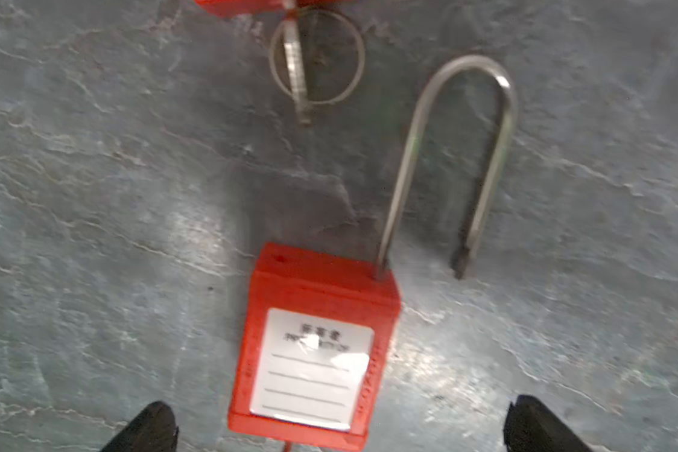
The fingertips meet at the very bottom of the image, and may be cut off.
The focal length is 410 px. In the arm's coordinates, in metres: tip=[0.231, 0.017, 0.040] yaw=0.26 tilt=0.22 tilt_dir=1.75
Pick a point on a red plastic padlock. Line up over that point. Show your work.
Red plastic padlock: at (324, 302)
Spot straight below the gripper: (336, 387)
Gap right in the image ~ -0.003 m
Gap up in the image ~ 0.024 m
Image right, in the arm's axes = (cos(yaw), sin(yaw)) = (cos(0.26), sin(0.26)) = (0.966, 0.257)
Image up, in the arm's axes = (-sin(yaw), cos(yaw)) = (-0.257, 0.966)
Move = gap right * image right + gap up * image up = -0.003 * (0.966, 0.257) + 0.024 * (-0.257, 0.966) = (-0.009, 0.022) m
Goal = tip + move = (0.231, 0.017) + (-0.009, 0.022) = (0.222, 0.039) m
Distance to move = sqrt((-0.009)**2 + 0.022**2) = 0.024 m
Lined up before the move (within 0.02 m)? 0.024 >= 0.02, so no
